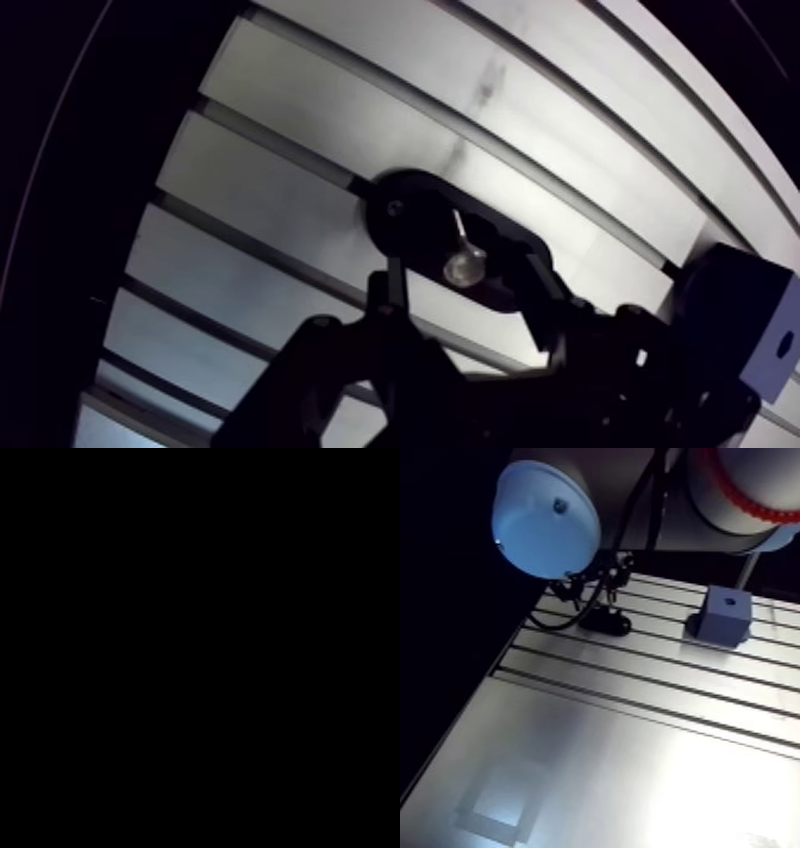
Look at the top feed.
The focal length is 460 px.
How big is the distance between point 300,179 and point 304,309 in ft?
0.21

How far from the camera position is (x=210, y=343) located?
8.82 inches

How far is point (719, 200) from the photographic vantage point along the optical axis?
246 mm

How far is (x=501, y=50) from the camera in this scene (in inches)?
8.22

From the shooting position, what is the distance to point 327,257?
222 millimetres

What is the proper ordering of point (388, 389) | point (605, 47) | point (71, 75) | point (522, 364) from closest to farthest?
point (388, 389)
point (71, 75)
point (605, 47)
point (522, 364)

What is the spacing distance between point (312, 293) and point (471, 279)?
0.281 feet

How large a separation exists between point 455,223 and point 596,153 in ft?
0.31

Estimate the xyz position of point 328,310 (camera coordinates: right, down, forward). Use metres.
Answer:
(-0.028, 0.041, 0.228)

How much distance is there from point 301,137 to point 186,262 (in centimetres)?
8.4

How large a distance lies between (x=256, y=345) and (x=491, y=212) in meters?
0.14

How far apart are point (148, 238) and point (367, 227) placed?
0.363 feet

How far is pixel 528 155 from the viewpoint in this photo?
0.22 m

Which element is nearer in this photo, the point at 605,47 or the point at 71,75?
the point at 71,75

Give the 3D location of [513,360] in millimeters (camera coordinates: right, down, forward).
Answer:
(76, 77, 252)

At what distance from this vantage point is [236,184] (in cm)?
20.8

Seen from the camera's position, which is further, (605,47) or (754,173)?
(754,173)

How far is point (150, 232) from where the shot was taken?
0.21 metres

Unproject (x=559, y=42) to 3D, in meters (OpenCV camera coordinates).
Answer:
(0.092, -0.097, 0.211)

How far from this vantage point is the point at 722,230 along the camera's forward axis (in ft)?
0.84

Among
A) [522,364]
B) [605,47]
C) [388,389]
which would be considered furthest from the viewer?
[522,364]

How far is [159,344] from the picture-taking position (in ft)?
0.72
